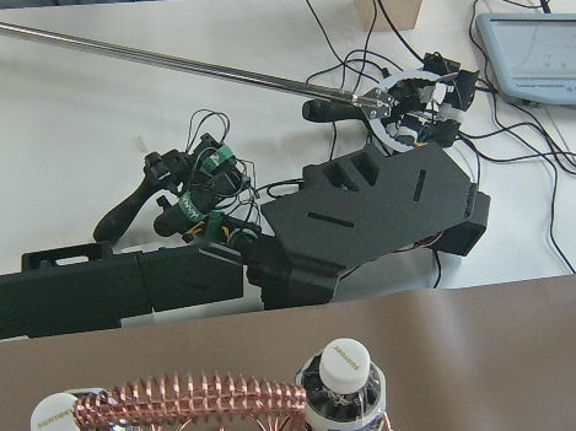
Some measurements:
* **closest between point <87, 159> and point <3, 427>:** point <3, 427>
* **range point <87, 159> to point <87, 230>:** 12.5 cm
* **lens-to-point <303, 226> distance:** 63.3 cm
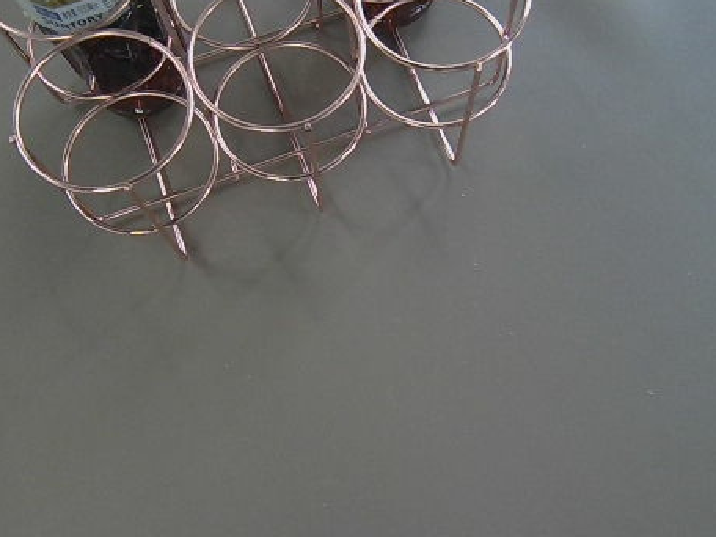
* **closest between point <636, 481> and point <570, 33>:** point <636, 481>
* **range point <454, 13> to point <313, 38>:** 9.6 cm
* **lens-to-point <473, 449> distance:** 41.7 cm
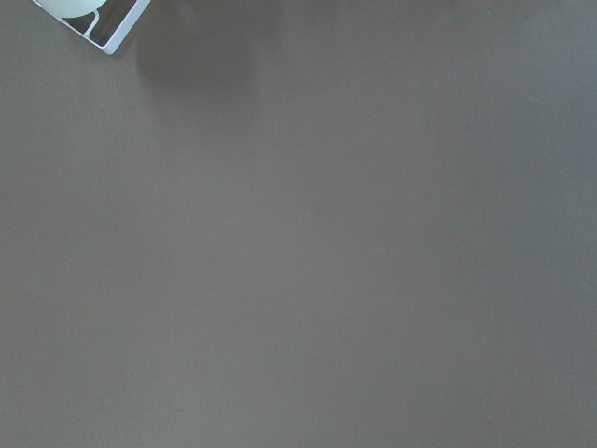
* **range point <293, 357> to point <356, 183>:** 16.4 cm
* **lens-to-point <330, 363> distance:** 38.0 cm
